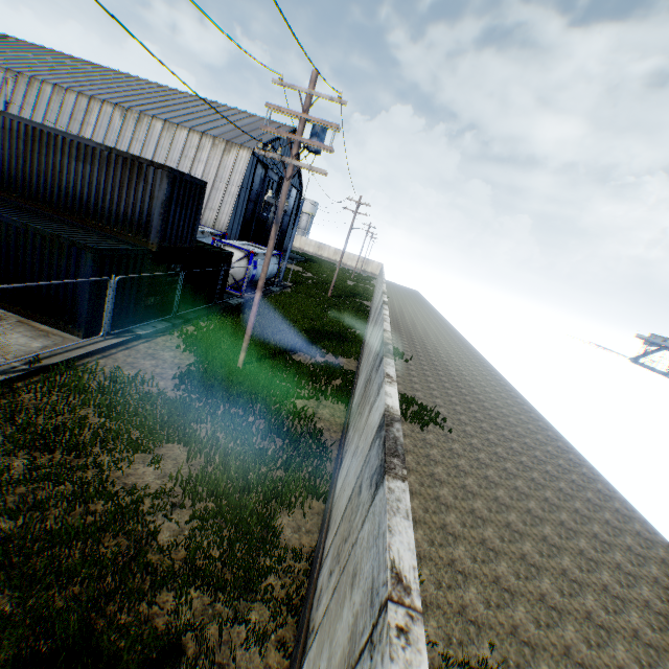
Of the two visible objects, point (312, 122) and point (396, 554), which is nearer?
point (396, 554)

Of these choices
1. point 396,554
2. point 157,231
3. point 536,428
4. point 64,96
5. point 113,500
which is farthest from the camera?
point 64,96

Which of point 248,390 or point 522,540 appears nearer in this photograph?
point 522,540

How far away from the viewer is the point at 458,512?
888 cm

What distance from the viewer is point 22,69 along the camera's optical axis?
37.7m

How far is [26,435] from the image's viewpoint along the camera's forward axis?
21.1 ft

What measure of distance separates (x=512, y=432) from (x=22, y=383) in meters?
17.8

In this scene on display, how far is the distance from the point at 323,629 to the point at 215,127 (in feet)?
147

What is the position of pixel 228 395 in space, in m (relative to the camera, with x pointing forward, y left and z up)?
(10.27, 3.26, -1.88)

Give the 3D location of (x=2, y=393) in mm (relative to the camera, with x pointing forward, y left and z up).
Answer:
(7406, 7348, -1308)

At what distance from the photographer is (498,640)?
5953 mm

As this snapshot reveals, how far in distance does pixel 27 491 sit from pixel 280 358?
9.17 m

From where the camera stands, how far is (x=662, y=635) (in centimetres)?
721

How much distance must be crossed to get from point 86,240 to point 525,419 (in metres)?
20.8

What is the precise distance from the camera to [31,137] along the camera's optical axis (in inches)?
478

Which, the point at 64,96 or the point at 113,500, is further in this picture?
the point at 64,96

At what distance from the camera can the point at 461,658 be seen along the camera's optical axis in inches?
216

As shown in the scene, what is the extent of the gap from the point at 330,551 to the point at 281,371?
8911mm

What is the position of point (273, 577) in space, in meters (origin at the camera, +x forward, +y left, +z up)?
(5.74, 1.05, -4.17)

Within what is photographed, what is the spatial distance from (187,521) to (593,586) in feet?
30.6

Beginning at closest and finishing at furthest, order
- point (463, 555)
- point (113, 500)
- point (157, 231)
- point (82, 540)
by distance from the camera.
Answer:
point (82, 540), point (113, 500), point (463, 555), point (157, 231)

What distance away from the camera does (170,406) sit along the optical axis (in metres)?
8.70

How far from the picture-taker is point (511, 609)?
21.7 feet
